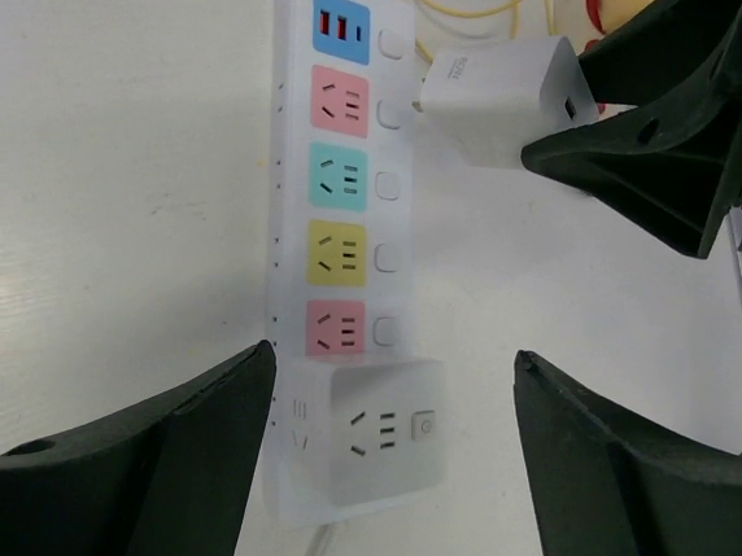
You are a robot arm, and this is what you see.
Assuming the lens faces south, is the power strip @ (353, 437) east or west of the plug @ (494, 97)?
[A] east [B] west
A

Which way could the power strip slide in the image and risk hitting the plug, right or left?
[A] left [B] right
B

